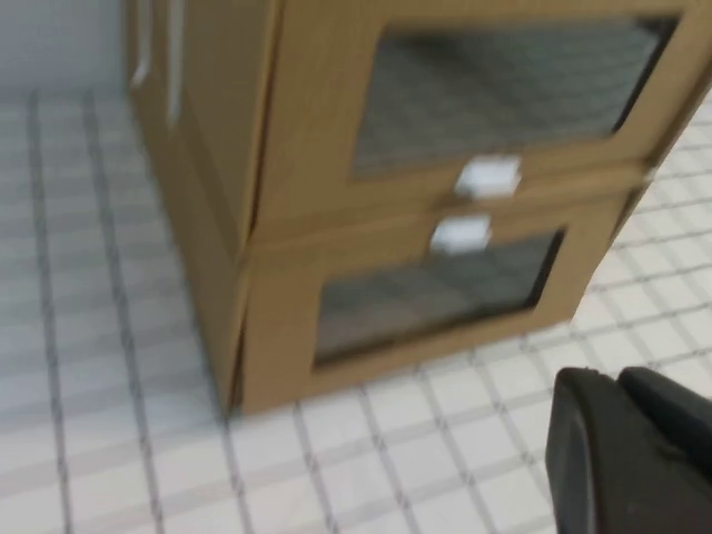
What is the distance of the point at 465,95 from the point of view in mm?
329

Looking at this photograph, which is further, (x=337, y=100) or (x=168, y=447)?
(x=168, y=447)

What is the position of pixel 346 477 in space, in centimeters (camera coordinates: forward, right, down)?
(40.6, -0.7, 12.3)

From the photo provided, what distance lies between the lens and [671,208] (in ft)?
2.051

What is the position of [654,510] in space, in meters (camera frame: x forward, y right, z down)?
(0.074, 0.032, 0.026)

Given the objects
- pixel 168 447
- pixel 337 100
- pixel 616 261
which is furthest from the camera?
pixel 616 261

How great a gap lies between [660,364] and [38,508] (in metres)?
0.419

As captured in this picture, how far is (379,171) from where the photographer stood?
0.327m

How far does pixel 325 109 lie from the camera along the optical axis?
28.4 centimetres

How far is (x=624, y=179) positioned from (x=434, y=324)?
5.62 inches

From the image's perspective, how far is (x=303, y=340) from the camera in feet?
1.249

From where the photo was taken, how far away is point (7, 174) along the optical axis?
1.763 ft

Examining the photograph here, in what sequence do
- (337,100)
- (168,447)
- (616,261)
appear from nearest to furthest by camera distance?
(337,100) < (168,447) < (616,261)

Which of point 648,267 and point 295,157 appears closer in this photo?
point 295,157

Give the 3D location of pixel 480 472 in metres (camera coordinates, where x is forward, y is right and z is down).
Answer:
(0.420, 0.075, 0.123)

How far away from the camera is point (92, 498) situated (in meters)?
0.379

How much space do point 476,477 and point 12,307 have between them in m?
0.322

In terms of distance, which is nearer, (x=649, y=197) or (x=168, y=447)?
(x=168, y=447)

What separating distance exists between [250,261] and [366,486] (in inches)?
6.47

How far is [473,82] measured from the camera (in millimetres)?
326

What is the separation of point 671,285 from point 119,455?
43.5 centimetres

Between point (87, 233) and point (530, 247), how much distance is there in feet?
1.053

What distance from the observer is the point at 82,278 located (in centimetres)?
47.9
